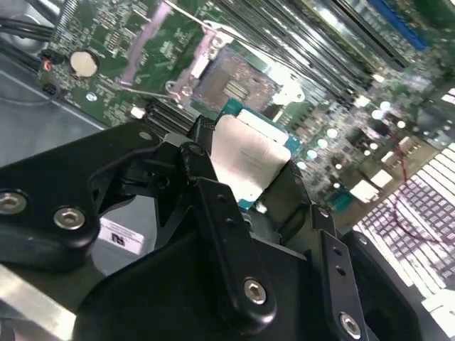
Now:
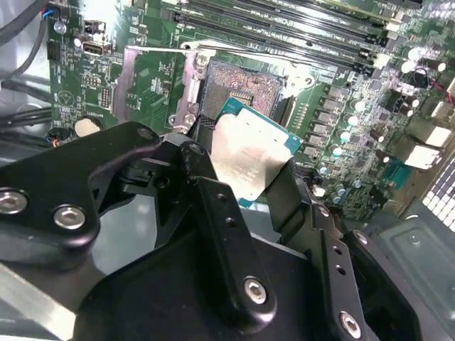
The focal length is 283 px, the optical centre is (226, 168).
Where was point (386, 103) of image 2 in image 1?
[352, 138]
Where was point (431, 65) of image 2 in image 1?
[394, 120]
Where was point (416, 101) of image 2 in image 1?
[374, 144]
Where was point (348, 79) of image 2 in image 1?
[330, 108]
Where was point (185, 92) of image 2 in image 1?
[191, 64]
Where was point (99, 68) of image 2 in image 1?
[118, 10]
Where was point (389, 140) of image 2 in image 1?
[344, 170]
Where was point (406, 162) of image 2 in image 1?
[350, 192]
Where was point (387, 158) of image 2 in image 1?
[338, 185]
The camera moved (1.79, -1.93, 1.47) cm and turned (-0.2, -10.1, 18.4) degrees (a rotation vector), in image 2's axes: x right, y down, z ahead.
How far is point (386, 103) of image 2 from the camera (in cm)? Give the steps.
Same point in image 1: (352, 138)
Lens distortion: small
Corrected for the turn = (352, 138) rotated by (0.2, 10.1, -18.4) degrees = (398, 84)
Shift in y = 84 − 103 = -19 px
Pixels from centre = 84 − 168 = -84 px
Depth = (focal length × move down − pixels from centre × move ahead) / shift = (283 × (-1.93) − (-84) × 1.47) / (-19) = (-546.19 − (-123.48)) / (-19) = -422.71 / (-19) = 22.2 cm
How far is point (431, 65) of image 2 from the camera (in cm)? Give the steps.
Same point in image 1: (394, 120)
Lens distortion: small
Corrected for the turn = (394, 120) rotated by (0.2, 10.1, -18.4) degrees = (441, 47)
Shift in y = 47 − 65 = -18 px
Pixels from centre = 47 − 168 = -121 px
Depth = (focal length × move down − pixels from centre × move ahead) / shift = (283 × (-1.93) − (-121) × 1.47) / (-18) = (-546.19 − (-177.87)) / (-18) = -368.32 / (-18) = 20.5 cm
